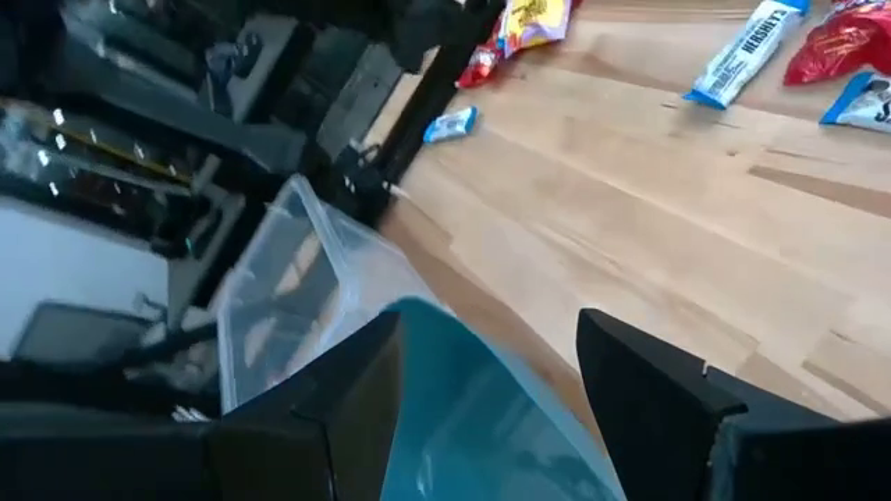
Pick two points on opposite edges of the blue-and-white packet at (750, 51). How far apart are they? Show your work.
Physical span ≈ 2.7 cm
Opposite edges: (735, 38), (763, 63)
Span in the image = √((763 - 735)² + (63 - 38)²) = 38 px
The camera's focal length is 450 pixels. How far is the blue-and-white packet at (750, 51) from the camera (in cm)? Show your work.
Depth = focal length · physical span / span in the image = 450 · 2.7 / 38 = 32.0 cm
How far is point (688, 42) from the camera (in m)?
0.370
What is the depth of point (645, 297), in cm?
32.1
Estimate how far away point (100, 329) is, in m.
2.729
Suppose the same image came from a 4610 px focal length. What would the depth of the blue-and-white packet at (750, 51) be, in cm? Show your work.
Depth = focal length · physical span / span in the image = 4610 · 2.7 / 38 = 327.6 cm
